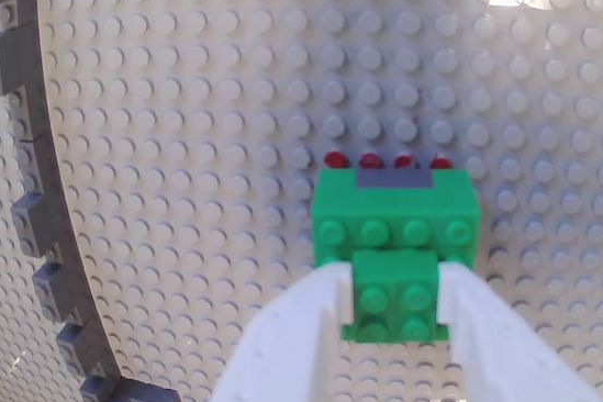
### Camera stays still; the green Lego brick at pixel column 397, row 285 moves. Right or left to be horizontally centred?
A) left
B) right
A) left

### Is the green Lego brick at pixel column 397, row 285 narrow enough for the robot's fingers, which open to 3cm?
A) No
B) Yes
B) Yes

### Looking at this image, is the green Lego brick at pixel column 397, row 285 placed to the right or the left of the baseplate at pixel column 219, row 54?
A) right
B) left
A) right

### Regarding the picture, is the baseplate down or up from the green Lego brick at pixel column 397, row 285?
A) up
B) down
A) up

